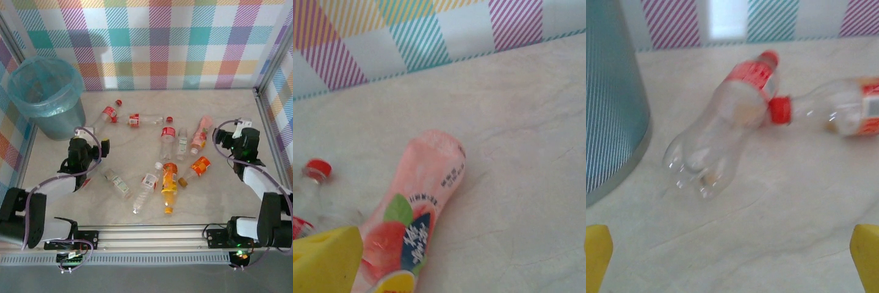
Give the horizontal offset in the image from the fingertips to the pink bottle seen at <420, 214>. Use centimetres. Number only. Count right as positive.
-4.4
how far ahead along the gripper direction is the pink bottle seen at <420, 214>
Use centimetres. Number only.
9.3
